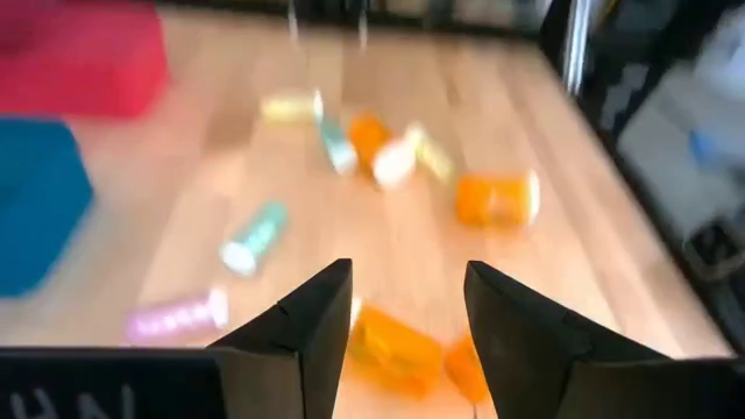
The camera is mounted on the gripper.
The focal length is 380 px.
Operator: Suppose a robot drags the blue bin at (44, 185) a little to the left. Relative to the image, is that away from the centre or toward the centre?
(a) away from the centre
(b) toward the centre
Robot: a
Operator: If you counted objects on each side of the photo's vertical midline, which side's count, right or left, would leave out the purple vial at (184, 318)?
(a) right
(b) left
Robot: a
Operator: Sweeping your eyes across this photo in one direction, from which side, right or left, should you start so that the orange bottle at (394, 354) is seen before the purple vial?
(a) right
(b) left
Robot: a
